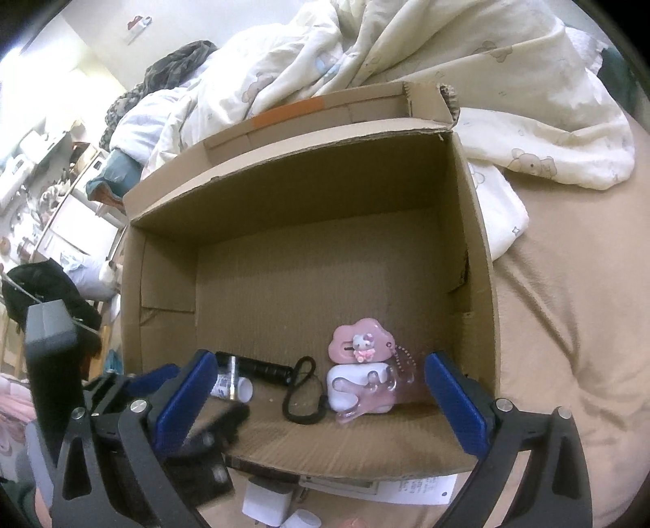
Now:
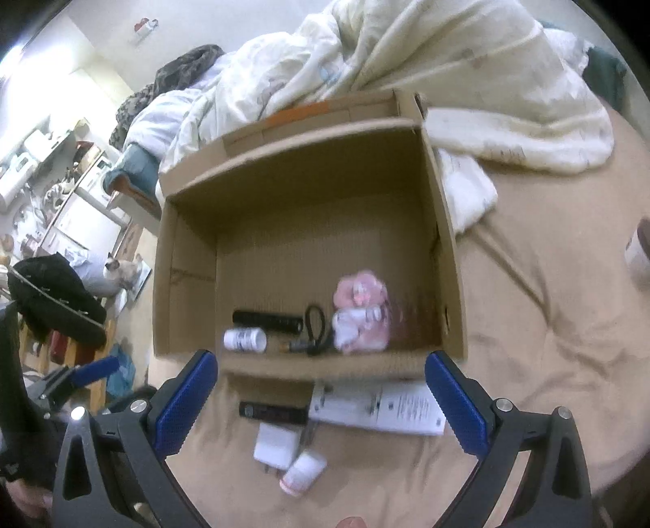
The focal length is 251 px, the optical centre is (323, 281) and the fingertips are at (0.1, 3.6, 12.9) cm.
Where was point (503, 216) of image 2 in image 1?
[534, 243]
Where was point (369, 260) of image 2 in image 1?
[375, 300]
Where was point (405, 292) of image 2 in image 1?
[418, 345]
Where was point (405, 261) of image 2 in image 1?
[419, 304]
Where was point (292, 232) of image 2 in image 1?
[281, 259]
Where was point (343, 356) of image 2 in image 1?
[340, 427]
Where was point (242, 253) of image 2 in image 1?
[224, 282]
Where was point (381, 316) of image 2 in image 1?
[386, 377]
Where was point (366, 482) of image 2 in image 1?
out of view
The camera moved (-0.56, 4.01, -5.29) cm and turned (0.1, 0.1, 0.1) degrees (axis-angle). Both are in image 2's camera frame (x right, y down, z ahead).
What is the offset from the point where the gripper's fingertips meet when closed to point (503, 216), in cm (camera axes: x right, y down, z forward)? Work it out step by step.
In image 1: (534, 243)
Lens distortion: too large to triangulate
Depth by eye ≈ 23.4 cm
Right of the camera ≈ 21.4 cm
Down from the camera ≈ -7.8 cm
Offset = (right, down, depth) - fingertips = (21.4, -7.8, 23.4) - (0.1, 3.6, 12.9) = (21.3, -11.4, 10.5) cm
Between the fingers? no
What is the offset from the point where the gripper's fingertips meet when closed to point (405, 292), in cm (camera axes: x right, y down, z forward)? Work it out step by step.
In image 1: (418, 345)
Lens distortion: too large to triangulate
Depth by eye ≈ 24.3 cm
Right of the camera ≈ 8.3 cm
Down from the camera ≈ 1.1 cm
Offset = (right, down, depth) - fingertips = (8.3, 1.1, 24.3) - (0.1, 3.6, 12.9) = (8.2, -2.5, 11.4) cm
Between the fingers? no
